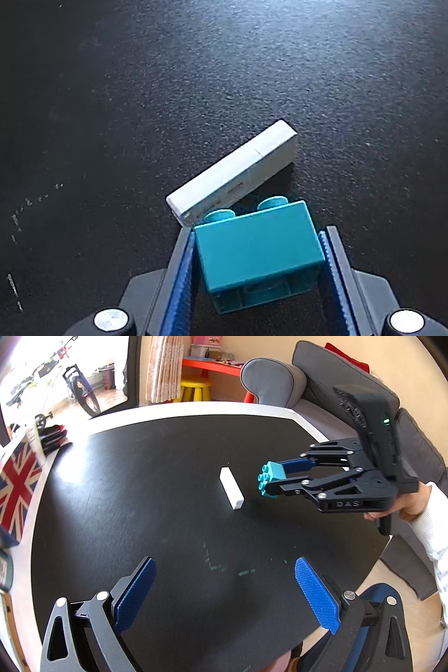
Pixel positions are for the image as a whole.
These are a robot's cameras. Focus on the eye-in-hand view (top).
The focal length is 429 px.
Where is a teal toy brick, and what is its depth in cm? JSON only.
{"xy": [259, 254], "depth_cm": 10.6}
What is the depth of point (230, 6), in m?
0.25
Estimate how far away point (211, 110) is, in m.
0.20
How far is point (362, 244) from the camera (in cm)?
16.1
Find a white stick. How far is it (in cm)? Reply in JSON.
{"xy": [232, 183], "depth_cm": 16.1}
